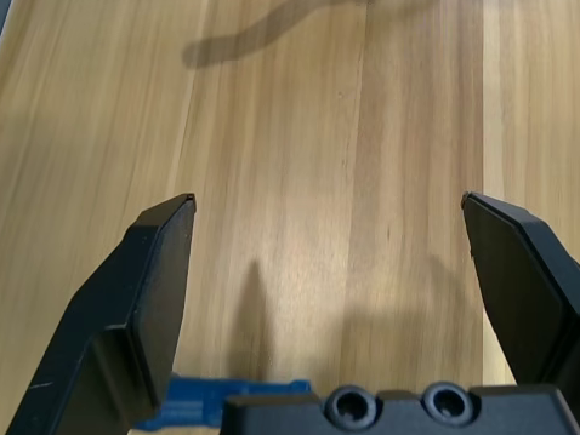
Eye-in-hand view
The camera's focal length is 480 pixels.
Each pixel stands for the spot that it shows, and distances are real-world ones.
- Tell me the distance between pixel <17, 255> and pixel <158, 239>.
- Roughly 16.2 cm in a straight line.
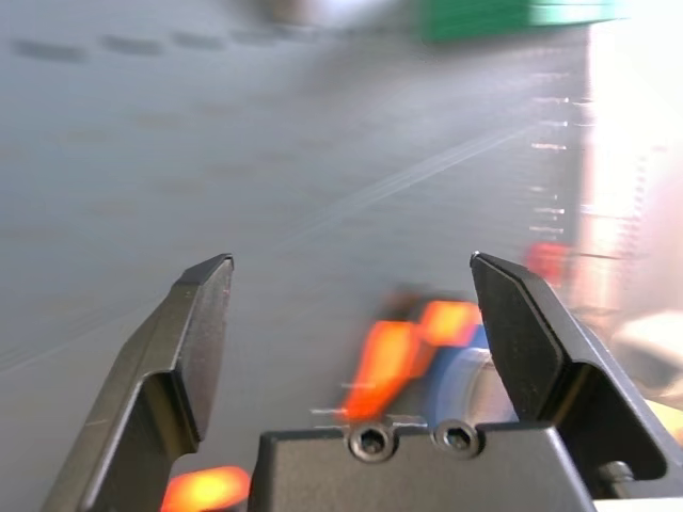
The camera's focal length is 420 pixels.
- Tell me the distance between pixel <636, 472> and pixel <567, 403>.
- Roughly 1.7 cm in a straight line.
